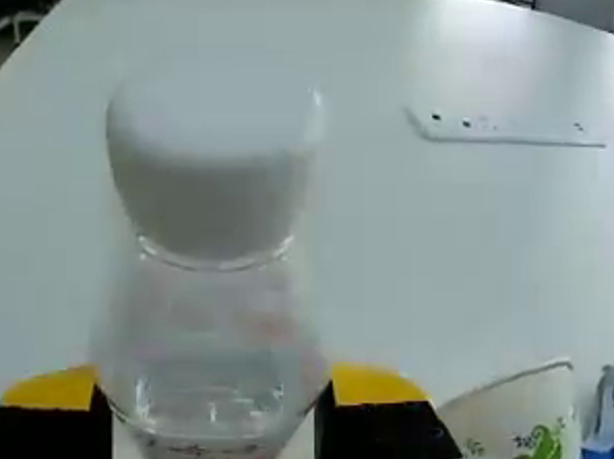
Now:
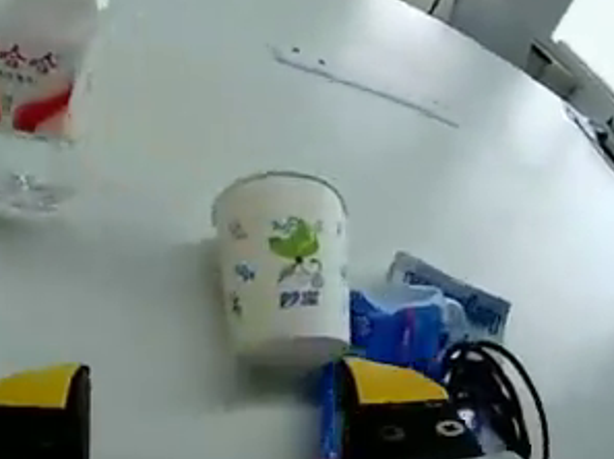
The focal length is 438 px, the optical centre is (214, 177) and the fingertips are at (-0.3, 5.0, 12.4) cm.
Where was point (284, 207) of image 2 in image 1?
[524, 417]
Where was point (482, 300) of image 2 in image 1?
out of view
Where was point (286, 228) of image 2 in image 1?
[531, 442]
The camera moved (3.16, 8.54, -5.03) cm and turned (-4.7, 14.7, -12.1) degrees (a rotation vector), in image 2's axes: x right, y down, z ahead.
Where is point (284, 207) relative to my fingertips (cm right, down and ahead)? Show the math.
In image 1: (524, 417)
Lens distortion: too large to triangulate
Estimated depth ≈ 19.7 cm
Right of the camera = (x − centre x) × depth ÷ focal length = (284 − 214) × 19.7 ÷ 438 = 3.1 cm
Down from the camera = (y − centre y) × depth ÷ focal length = (207 − 177) × 19.7 ÷ 438 = 1.3 cm
From the fingertips = (right, down, depth) − fingertips = (3.1, 1.3, 19.7) − (-0.3, 5.0, 12.4) = (3.4, -3.7, 7.3) cm
If I closed now, would that point be between the fingertips? no
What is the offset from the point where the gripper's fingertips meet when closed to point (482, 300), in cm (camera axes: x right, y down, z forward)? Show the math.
In image 1: out of view, so can't triangulate
Estimated depth ≈ 24.7 cm
Right of the camera ≈ 18.2 cm
Down from the camera ≈ 8.4 cm
From the fingertips = (right, down, depth) − fingertips = (18.2, 8.4, 24.7) − (-0.3, 5.0, 12.4) = (18.5, 3.4, 12.3) cm
If I closed now, would that point be between the fingertips? no
